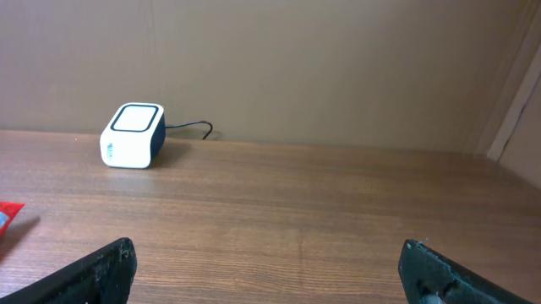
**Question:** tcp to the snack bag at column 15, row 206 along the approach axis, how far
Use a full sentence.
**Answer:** Depth-wise, along the approach, the snack bag at column 15, row 206 lies in front of the fingers by 0.211 m.

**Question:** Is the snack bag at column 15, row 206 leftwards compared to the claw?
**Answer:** yes

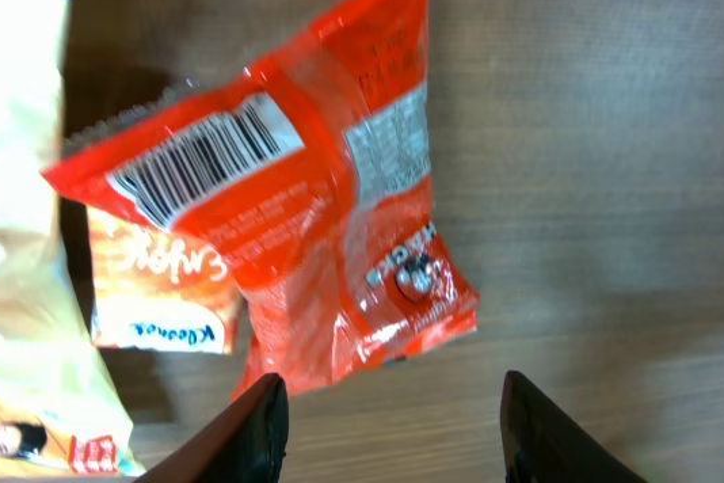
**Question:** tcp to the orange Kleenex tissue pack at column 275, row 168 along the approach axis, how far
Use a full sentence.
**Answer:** Depth-wise, along the approach, the orange Kleenex tissue pack at column 275, row 168 lies in front of the fingers by 0.034 m.

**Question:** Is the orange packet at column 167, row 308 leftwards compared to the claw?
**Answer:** yes

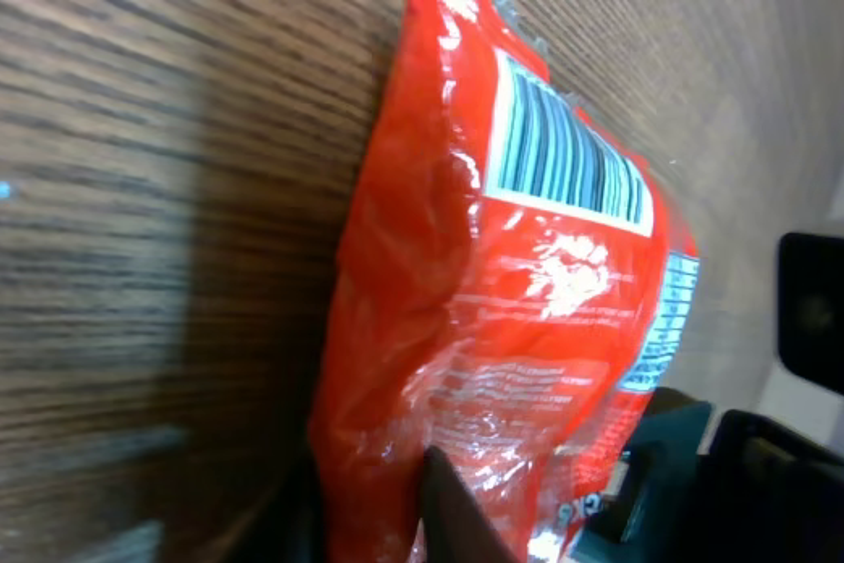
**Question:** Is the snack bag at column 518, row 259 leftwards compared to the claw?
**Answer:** no

